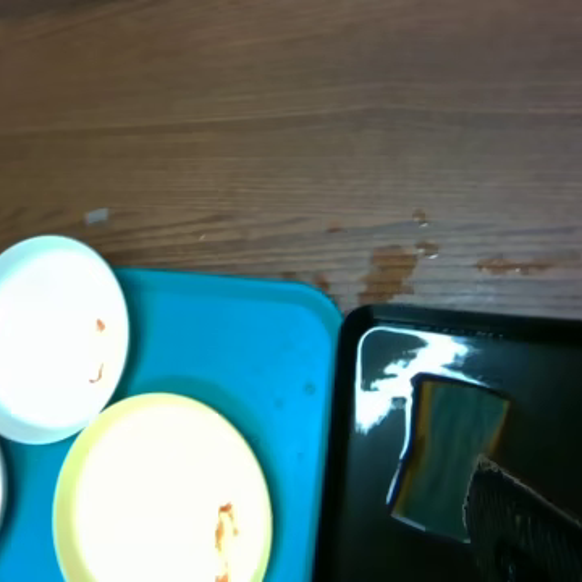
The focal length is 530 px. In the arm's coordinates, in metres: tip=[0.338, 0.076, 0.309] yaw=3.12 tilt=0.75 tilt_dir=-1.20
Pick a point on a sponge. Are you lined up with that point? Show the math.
Sponge: pixel (443, 453)
Where the gripper would land if lowered straight down: (357, 439)
Error right in the image ≈ 0.056 m
Error up in the image ≈ -0.008 m
Image right, in the arm's axes = (cos(yaw), sin(yaw)) = (cos(3.12), sin(3.12)) = (-1.000, 0.022)
Image up, in the arm's axes = (-sin(yaw), cos(yaw)) = (-0.022, -1.000)
Move = error right × image right + error up × image up = 0.056 × (-1.000, 0.022) + (-0.008) × (-0.022, -1.000) = (-0.056, 0.009) m
Goal = tip + move = (0.338, 0.076) + (-0.056, 0.009) = (0.282, 0.085) m
Length of the move = √((-0.056)² + 0.009²) = 0.057 m
Lined up (within 0.02 m)? 0.057 ≥ 0.02, so no
